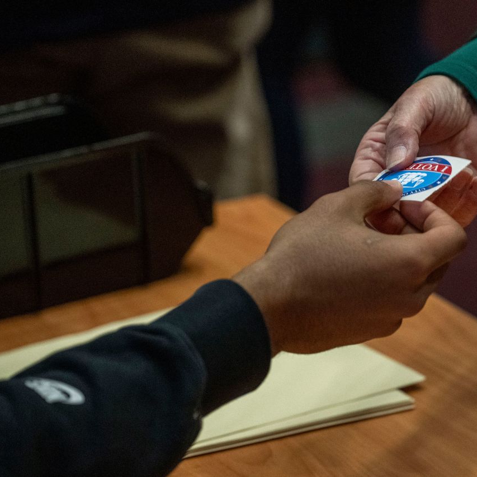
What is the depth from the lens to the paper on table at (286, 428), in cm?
138.7
